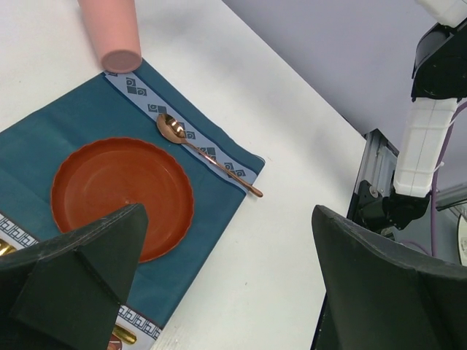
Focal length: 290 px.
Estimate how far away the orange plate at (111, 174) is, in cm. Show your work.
Real span ≈ 17.9 cm
Opposite edges: (58, 169), (191, 220)
Apparent span = sqrt((191 - 58)^2 + (220 - 169)^2) = 142 px
Distance from the camera = focal length * real span / apparent span = 290 * 17.9 / 142 = 36.6 cm
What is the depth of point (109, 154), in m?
0.393
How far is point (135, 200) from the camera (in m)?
0.389
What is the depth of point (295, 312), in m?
0.448
